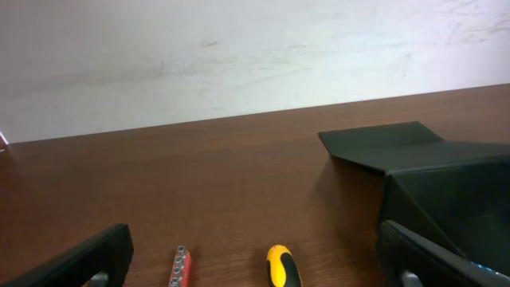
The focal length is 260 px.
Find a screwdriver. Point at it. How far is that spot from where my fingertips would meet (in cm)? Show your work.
Where the fingertips would meet: pixel (253, 235), depth ≈ 9.5 cm
Screwdriver: pixel (279, 271), depth ≈ 23.6 cm
Forward = object depth - fingertip depth = 23.6 - 9.5 = 14.1 cm
Right of the fingertips ≈ 2.2 cm
Down from the fingertips ≈ 8.3 cm
Total distance = sqrt(forward^2 + right^2 + down^2) = sqrt(14.1^2 + 2.2^2 + 8.3^2) = 16.5 cm
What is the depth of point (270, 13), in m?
0.535
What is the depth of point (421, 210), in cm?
22.5
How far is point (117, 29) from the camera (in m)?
0.528
